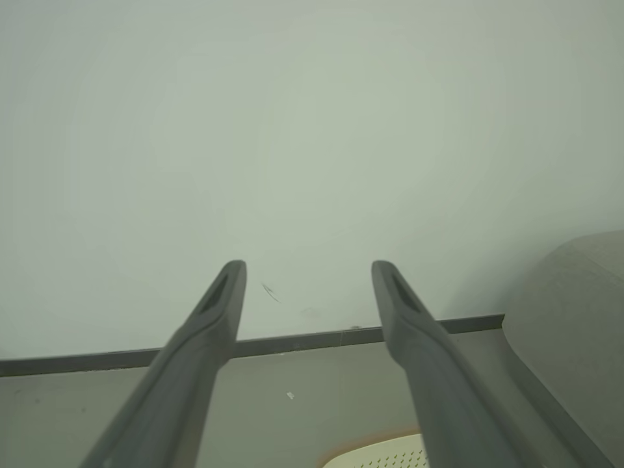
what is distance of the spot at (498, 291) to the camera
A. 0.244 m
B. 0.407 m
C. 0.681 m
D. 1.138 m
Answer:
C
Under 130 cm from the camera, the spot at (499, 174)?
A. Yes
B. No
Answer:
A
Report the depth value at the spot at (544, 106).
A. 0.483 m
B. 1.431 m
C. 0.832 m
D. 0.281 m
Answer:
A
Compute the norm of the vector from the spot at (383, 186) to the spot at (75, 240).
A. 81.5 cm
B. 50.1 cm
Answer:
B
